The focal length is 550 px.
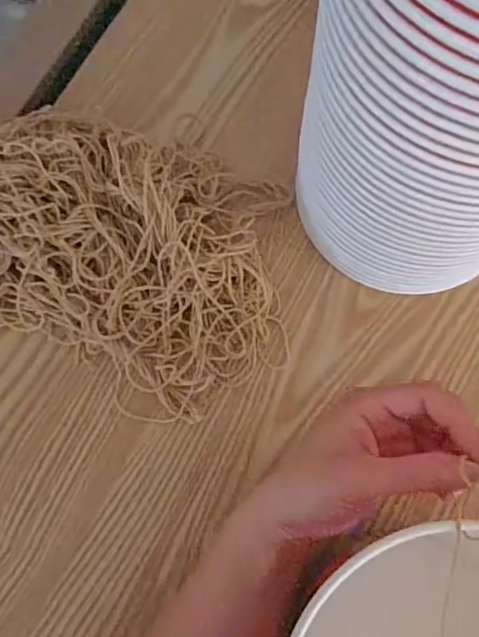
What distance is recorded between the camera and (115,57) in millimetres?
442

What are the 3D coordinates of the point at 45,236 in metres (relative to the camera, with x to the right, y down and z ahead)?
(-0.123, -0.052, 0.353)

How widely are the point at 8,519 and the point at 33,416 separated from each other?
0.068 m

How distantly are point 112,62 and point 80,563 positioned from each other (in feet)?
1.219

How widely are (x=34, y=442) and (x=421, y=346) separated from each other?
275 mm

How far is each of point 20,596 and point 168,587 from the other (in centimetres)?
9.7

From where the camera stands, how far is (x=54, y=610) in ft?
1.149

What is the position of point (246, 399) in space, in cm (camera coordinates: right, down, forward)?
(0.5, 5.6, 37.5)

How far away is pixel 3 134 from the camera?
0.367m

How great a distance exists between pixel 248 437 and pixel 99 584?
0.439ft

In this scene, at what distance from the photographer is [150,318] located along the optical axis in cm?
36.9

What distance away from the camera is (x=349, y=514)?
28.1 cm

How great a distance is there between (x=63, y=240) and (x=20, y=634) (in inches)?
9.93

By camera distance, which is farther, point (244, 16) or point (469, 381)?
point (244, 16)

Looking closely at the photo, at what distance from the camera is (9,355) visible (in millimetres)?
389

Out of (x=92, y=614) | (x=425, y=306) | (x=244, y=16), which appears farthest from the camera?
(x=244, y=16)

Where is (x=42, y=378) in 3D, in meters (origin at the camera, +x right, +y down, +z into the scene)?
(-0.138, 0.042, 0.387)

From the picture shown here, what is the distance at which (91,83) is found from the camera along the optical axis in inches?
16.97

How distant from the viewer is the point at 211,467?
0.367 metres

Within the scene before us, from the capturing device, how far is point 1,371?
0.388 m

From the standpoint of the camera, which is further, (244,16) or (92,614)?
(244,16)

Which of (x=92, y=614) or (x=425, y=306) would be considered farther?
(x=425, y=306)

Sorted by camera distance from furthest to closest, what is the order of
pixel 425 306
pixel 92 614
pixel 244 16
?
pixel 244 16, pixel 425 306, pixel 92 614
